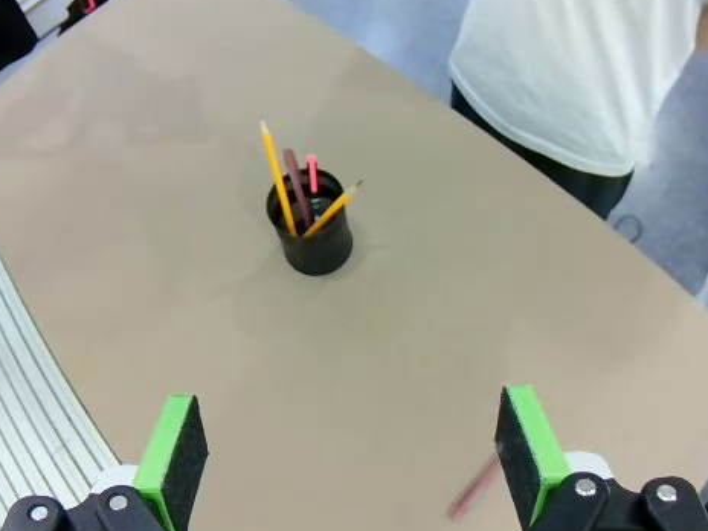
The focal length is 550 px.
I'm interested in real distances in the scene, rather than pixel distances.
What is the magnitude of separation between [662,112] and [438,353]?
178.9cm

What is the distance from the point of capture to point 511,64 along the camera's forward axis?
0.709 m

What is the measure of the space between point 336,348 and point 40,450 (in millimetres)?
495

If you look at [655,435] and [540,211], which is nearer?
[655,435]

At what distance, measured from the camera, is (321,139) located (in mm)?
717

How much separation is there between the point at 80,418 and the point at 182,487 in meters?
0.726

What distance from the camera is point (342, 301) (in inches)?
24.44

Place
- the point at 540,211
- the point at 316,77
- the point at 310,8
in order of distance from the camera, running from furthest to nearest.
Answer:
1. the point at 310,8
2. the point at 316,77
3. the point at 540,211

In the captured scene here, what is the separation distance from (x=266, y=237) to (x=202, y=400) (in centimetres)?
20.9

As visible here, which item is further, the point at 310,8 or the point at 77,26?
the point at 310,8

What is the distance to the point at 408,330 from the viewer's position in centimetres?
60.0

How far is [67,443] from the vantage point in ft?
2.316

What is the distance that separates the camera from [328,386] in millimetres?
582

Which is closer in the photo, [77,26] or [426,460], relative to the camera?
[426,460]

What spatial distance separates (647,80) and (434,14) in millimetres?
1755

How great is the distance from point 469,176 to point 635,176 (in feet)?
4.430

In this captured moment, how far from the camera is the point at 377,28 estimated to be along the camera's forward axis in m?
2.147

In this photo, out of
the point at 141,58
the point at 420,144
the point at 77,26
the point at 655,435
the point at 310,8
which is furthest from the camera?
the point at 310,8

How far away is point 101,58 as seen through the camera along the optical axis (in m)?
0.838

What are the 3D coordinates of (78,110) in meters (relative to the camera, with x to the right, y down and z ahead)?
(-0.442, -0.246, 0.790)

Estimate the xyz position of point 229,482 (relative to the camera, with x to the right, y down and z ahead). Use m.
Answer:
(-0.130, 0.230, 0.545)

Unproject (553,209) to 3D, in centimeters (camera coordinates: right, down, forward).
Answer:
(24.3, -6.7, 64.4)

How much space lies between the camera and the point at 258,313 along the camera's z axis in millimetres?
624
